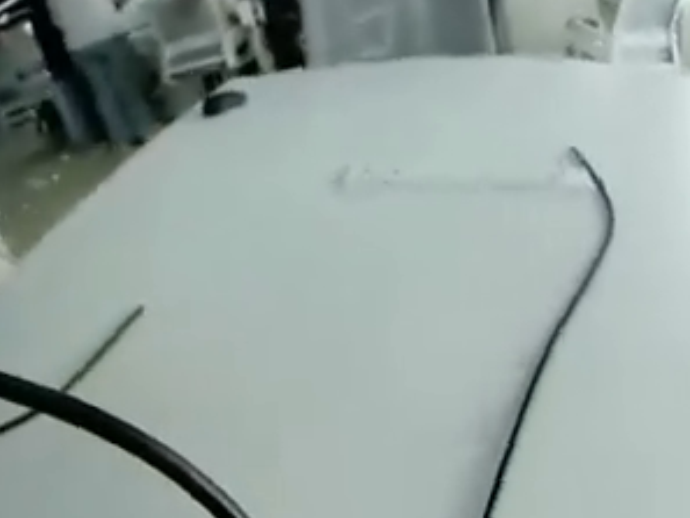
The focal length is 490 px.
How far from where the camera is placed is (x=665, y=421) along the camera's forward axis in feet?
0.864

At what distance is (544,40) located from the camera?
2710 millimetres

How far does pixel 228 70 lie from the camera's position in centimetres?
275.7

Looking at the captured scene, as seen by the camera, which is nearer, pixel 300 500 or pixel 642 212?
pixel 300 500

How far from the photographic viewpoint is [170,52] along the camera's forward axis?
8.753ft

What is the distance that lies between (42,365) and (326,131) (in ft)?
1.728

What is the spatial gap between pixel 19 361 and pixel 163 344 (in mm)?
177

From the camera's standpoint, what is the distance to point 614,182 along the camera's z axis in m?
0.507

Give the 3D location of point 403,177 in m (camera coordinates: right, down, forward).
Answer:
(0.070, -0.096, 0.579)

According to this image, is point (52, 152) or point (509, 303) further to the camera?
point (52, 152)

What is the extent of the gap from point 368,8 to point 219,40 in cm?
188.8

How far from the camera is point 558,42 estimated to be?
2.689 m

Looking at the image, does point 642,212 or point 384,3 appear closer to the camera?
point 642,212

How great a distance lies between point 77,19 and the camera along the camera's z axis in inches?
109.81

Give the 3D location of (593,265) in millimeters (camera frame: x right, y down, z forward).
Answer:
(222, 1, 398)

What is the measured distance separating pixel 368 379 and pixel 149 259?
319 mm

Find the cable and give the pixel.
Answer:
(138, 447)

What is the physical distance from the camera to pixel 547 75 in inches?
33.61
